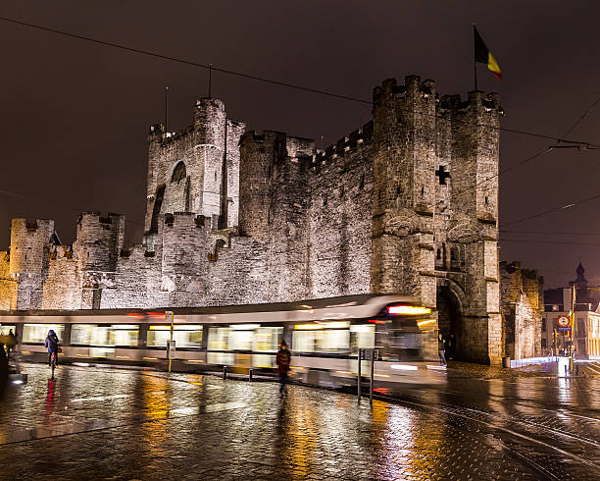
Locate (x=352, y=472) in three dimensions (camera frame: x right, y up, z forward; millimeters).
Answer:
(409, -1807, 4969)

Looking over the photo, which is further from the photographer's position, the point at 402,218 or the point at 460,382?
the point at 402,218

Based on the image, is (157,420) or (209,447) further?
(157,420)

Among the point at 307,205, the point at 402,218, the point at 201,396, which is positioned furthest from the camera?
the point at 307,205

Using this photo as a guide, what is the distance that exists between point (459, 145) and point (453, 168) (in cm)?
88

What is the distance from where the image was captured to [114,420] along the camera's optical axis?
745 cm

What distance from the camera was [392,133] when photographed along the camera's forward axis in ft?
72.2

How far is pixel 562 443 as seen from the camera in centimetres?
671

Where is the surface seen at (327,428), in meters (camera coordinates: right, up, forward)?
(0.32, -2.12, 7.21)

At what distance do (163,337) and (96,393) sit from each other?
6902 mm

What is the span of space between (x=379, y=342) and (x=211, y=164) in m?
27.5

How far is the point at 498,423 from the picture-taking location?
26.4 feet

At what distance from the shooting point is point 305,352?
13.7 m

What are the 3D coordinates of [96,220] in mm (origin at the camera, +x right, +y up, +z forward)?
(-8863, 876, 27781)

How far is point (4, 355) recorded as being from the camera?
7055mm

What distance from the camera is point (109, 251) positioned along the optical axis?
27.6 metres

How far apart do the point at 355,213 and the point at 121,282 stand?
35.1 ft

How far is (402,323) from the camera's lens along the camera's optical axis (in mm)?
11836

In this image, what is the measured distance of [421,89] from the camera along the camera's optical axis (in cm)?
2236

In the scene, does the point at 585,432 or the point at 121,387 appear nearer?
the point at 585,432

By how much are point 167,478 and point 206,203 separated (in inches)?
1319

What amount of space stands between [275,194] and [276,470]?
81.0 ft

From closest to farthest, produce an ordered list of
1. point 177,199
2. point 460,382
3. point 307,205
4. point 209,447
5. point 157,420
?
point 209,447
point 157,420
point 460,382
point 307,205
point 177,199
